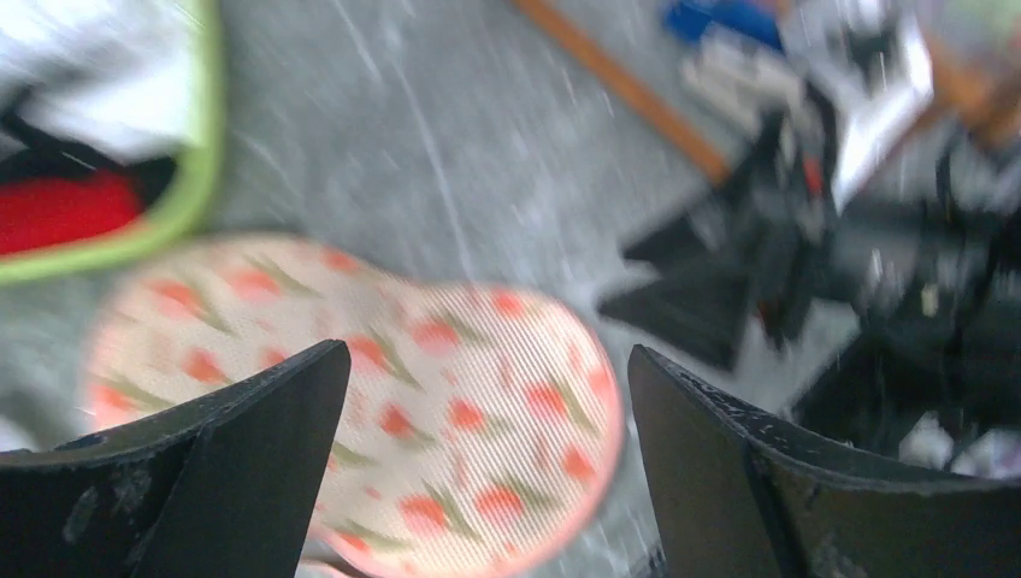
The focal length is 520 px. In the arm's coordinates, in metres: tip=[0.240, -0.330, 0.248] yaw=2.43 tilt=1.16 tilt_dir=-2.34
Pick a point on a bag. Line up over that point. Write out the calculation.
Bag: at (470, 411)
Where the gripper would land: (457, 397)
Gap right in the picture ≈ 0.008 m
Gap up in the picture ≈ -0.008 m
Picture right, in the arm's axes = (cos(yaw), sin(yaw)) = (cos(2.43), sin(2.43)) = (-0.757, 0.653)
Picture up, in the arm's axes = (-sin(yaw), cos(yaw)) = (-0.653, -0.757)
Move = gap right · picture right + gap up · picture up = 0.008 · (-0.757, 0.653) + (-0.008) · (-0.653, -0.757) = (-0.001, 0.011) m
Target = tip + move = (0.240, -0.330) + (-0.001, 0.011) = (0.239, -0.319) m
Distance to move = √((-0.001)² + 0.011²) = 0.011 m
Lined up before the move (within 0.02 m)? 0.011 < 0.02, so yes
